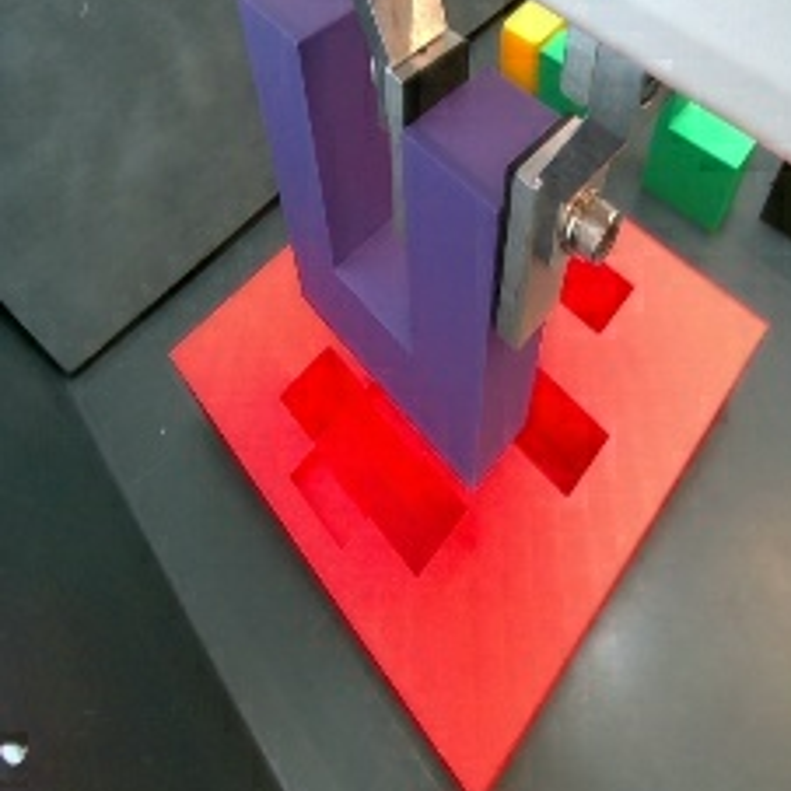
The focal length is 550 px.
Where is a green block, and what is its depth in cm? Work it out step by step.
Location: (698, 159)
Opposite edges: (651, 141), (735, 184)
Span in the image = √((735 - 651)² + (184 - 141)²) = 94 px
True span ≈ 6.1 cm
Depth = focal length · true span / span in the image = 550 · 6.1 / 94 = 35.7 cm
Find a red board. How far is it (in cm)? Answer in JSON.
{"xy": [470, 607], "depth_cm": 23.4}
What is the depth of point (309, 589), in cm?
29.5
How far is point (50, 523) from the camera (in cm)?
25.6
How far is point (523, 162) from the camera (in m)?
0.122
